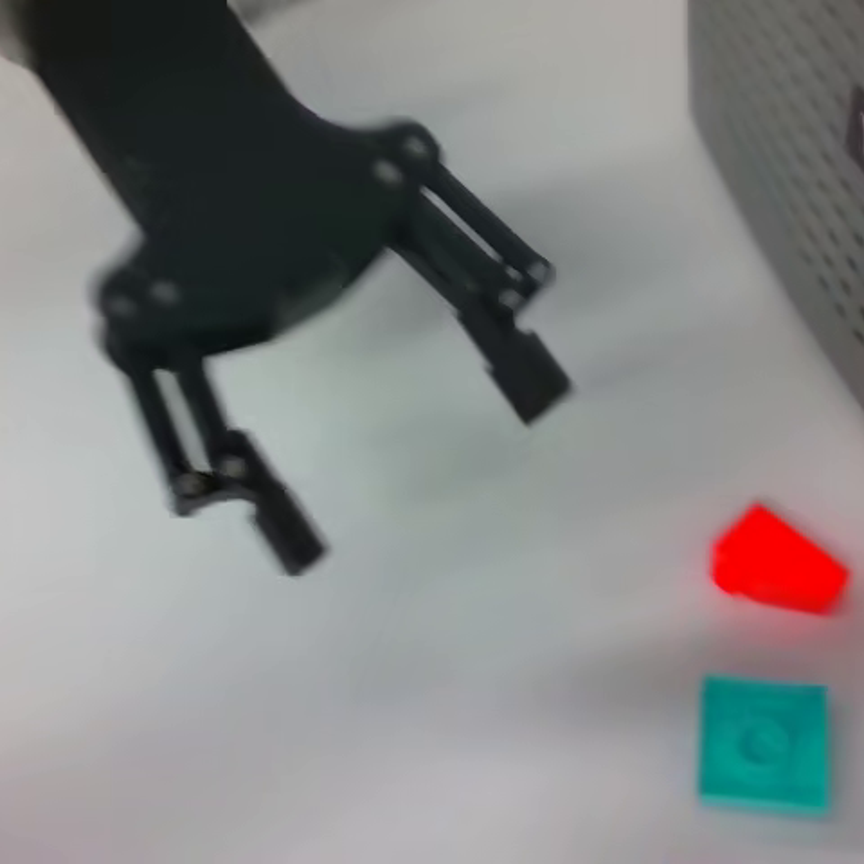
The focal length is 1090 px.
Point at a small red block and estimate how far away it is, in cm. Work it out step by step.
Location: (771, 566)
Endpoints: (756, 600), (802, 536)
Apparent size = √((802 − 756)² + (600 − 536)²) = 79 px
Real size ≈ 2.1 cm
Distance from the camera = focal length × real size ÷ apparent size = 1090 × 2.1 ÷ 79 = 29.0 cm
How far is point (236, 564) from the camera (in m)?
0.353
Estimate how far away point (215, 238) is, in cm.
23.1
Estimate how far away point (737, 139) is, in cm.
33.5
